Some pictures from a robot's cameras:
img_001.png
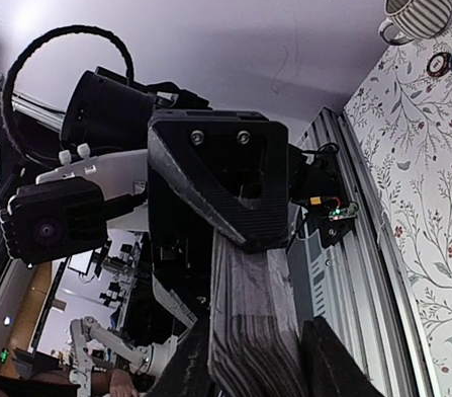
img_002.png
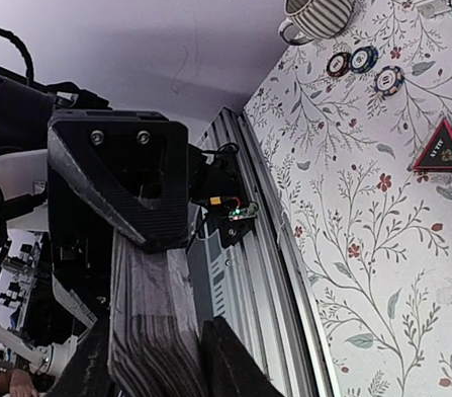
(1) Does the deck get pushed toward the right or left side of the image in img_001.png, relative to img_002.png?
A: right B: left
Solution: A
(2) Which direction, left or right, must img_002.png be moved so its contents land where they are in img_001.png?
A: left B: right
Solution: B
